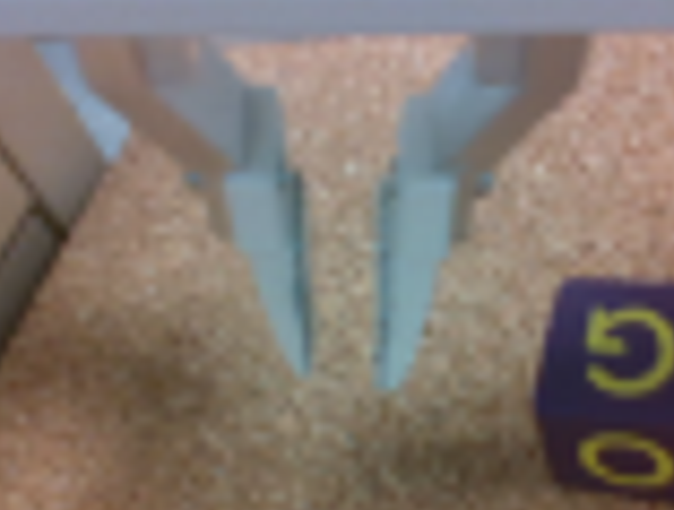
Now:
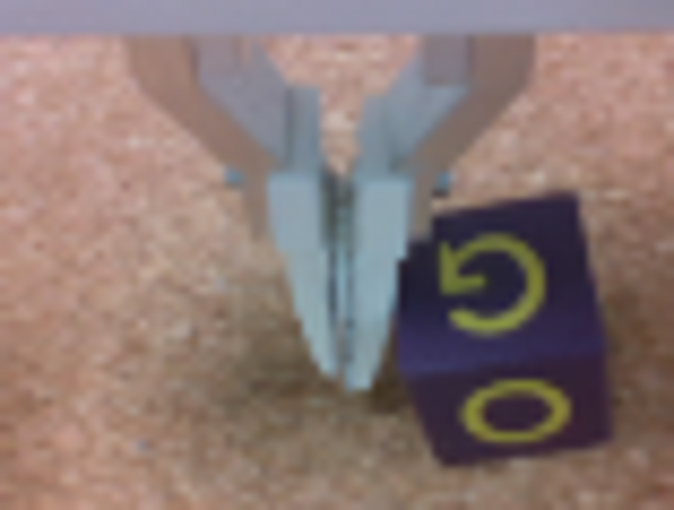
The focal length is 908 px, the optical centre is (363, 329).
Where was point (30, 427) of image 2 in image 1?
[252, 409]
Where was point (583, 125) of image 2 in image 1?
out of view
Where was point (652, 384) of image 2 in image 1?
out of view
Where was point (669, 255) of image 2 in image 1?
out of view
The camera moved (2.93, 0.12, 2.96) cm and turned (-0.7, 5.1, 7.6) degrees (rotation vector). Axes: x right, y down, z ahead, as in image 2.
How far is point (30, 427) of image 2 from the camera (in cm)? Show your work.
Same point in image 1: (252, 409)
Lens distortion: small
Without the rotation = (252, 409) rotated by (0.7, -5.1, -7.6) degrees = (180, 418)
Parallax in x = 180 - 30 = 150 px
Pixels from centre = 180 - 363 = -183 px
Depth = (focal length × move right - pixels from centre × move ahead) / parallax = (908 × 2.93 - (-183) × 2.96) / 150 = (2660.44 - (-541.68)) / 150 = 3202.12 / 150 = 21.3 cm
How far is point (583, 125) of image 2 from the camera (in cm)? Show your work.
Same point in image 1: out of view, so can't triangulate
Depth ≈ 21.9 cm
